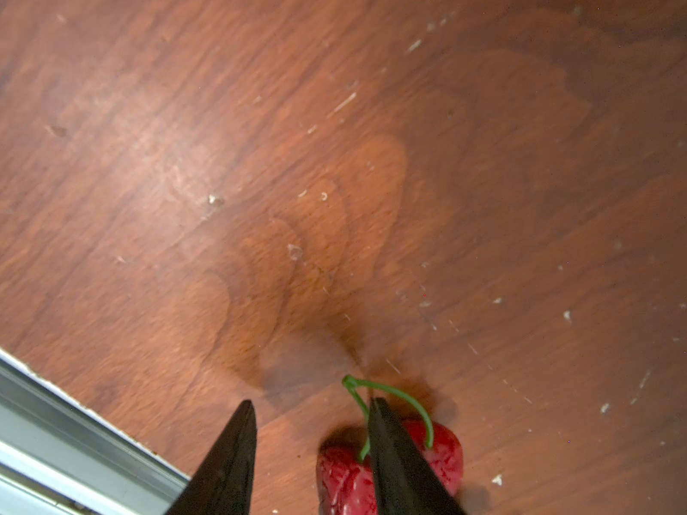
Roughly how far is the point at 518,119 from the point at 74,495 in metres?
0.211

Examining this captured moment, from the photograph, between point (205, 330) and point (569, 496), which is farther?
point (569, 496)

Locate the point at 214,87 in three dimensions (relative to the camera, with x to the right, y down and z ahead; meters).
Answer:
(-0.031, -0.038, 0.066)

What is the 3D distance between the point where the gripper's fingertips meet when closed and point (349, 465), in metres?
0.032

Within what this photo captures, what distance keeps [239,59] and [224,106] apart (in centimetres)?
1.1

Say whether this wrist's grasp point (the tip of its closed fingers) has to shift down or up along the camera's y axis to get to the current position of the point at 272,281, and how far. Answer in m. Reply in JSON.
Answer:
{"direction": "up", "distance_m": 0.041}

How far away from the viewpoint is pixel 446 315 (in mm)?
104

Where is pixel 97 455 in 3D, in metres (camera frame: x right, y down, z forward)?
(-0.112, 0.084, 0.122)

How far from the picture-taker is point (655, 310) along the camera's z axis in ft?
0.385

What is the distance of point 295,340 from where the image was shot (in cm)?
9.9

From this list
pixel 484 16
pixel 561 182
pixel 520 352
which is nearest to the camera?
pixel 484 16

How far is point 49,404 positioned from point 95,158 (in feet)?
0.380

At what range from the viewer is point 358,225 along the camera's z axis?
0.086 metres

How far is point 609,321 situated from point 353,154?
0.112 meters

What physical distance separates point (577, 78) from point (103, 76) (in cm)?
11.7

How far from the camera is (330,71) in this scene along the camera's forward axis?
0.227ft

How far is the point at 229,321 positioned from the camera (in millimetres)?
92

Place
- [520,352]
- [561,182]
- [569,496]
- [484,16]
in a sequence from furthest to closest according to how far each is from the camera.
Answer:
1. [569,496]
2. [520,352]
3. [561,182]
4. [484,16]

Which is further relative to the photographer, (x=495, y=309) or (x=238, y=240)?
(x=495, y=309)

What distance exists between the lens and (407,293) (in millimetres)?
98

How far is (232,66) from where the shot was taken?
65 millimetres

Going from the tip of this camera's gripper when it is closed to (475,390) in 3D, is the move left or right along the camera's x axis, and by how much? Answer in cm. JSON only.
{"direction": "right", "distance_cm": 6.2}

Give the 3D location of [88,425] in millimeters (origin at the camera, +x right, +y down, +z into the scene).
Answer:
(-117, 72, 123)

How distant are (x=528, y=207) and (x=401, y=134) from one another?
46 millimetres

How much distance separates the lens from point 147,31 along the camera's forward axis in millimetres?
60

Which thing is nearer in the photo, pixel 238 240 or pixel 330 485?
pixel 238 240

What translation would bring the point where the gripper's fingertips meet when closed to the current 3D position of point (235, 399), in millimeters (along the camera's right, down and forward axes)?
(-30, 1, 11)
